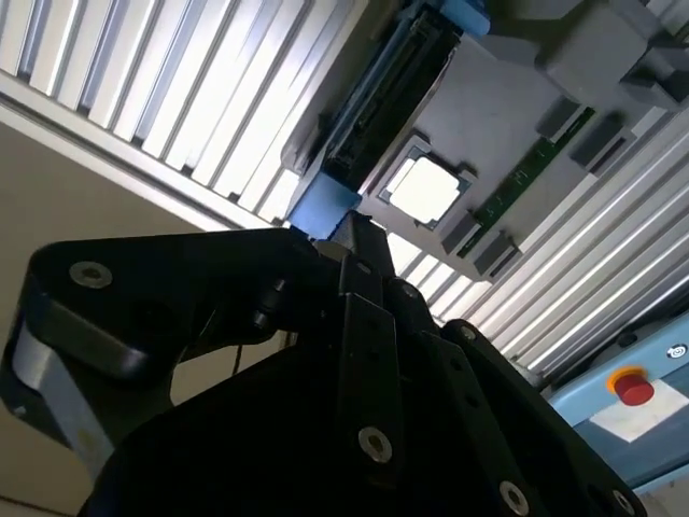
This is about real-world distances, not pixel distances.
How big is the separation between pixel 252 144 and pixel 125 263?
0.26 metres

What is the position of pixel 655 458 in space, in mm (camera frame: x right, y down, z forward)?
(347, 220, 472)

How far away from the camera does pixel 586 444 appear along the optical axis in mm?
88

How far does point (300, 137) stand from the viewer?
1.019 feet

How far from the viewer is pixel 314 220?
0.574 feet

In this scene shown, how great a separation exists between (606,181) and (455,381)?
1.078 ft

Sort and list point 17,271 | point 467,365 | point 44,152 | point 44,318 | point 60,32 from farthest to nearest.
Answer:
1. point 17,271
2. point 44,152
3. point 60,32
4. point 467,365
5. point 44,318

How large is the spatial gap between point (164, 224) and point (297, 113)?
14.6 cm

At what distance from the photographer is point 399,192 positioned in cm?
31.6

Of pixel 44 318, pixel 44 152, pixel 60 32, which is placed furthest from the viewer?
pixel 44 152

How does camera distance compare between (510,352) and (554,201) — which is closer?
(554,201)

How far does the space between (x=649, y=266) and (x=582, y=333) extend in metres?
0.09

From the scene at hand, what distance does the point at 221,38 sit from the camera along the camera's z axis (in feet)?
0.92

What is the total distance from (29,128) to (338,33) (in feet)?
0.77

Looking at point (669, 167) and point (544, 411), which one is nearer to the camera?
point (544, 411)

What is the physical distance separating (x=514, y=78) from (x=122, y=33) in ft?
0.87

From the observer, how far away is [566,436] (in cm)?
8.7

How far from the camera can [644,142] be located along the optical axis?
1.058 ft

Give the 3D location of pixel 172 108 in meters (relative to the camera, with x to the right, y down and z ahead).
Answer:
(-0.124, -0.111, 0.304)

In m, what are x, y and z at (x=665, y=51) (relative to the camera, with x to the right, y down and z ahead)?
(0.202, -0.133, 0.265)

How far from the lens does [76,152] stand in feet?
1.04

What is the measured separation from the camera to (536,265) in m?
0.38

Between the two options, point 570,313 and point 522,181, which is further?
point 570,313
